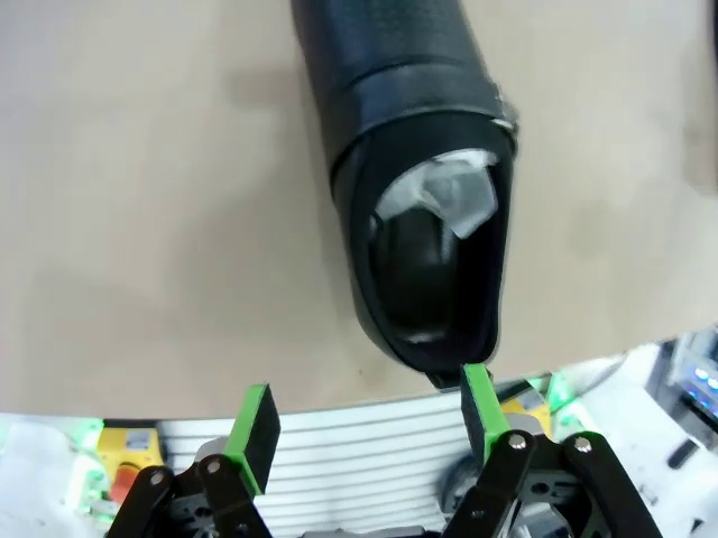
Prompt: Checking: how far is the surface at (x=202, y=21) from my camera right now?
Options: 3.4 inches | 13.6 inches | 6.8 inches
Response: 6.8 inches

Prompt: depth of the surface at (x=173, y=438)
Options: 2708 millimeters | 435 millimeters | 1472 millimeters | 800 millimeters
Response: 435 millimeters

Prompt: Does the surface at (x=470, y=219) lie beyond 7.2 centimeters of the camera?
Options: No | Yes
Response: Yes

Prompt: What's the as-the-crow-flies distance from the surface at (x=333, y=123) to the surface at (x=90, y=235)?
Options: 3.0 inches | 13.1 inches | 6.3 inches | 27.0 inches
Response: 6.3 inches

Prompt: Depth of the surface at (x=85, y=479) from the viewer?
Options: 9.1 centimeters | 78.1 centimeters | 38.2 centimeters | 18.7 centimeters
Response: 38.2 centimeters

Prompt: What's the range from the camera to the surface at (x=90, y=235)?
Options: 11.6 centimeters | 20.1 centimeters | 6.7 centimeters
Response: 20.1 centimeters

